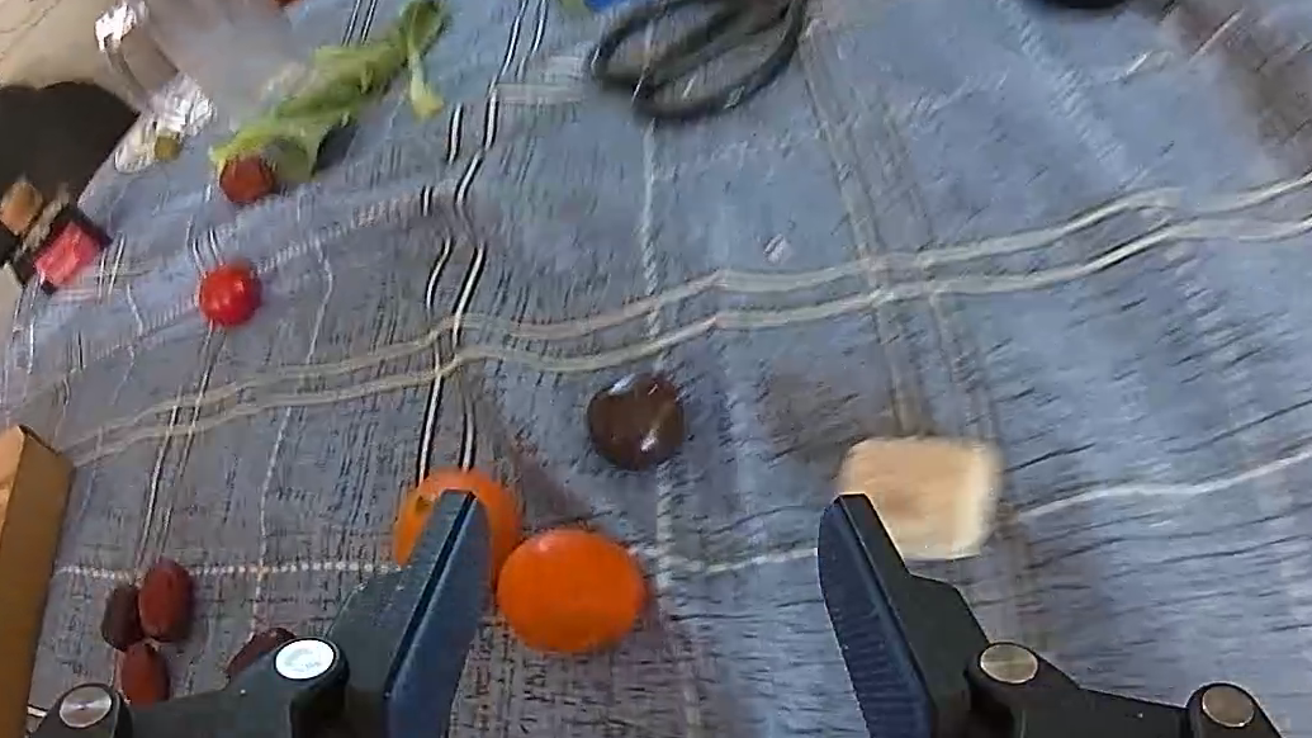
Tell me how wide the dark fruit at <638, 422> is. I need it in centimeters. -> Approximately 2.8 centimeters.
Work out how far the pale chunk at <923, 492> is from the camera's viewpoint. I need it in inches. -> I'd estimate 6.0 inches.
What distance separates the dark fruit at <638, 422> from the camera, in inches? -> Around 8.0 inches.
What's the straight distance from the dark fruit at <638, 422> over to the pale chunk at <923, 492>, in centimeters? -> Best guess: 7.9 centimeters.
